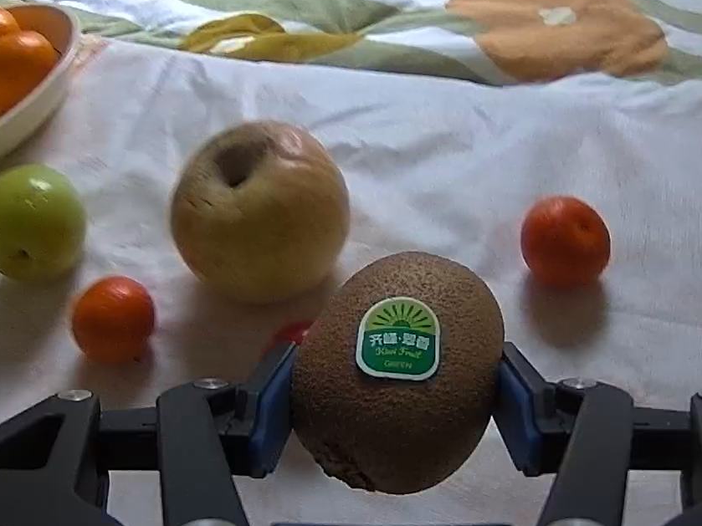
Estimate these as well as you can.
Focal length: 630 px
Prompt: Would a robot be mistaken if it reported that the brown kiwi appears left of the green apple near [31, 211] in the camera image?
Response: yes

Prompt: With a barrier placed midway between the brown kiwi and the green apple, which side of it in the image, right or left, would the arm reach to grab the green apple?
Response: left

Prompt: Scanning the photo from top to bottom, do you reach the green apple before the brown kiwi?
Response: yes

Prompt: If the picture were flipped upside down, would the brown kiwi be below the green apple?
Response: no

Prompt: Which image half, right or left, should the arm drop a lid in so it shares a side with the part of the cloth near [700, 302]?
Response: right

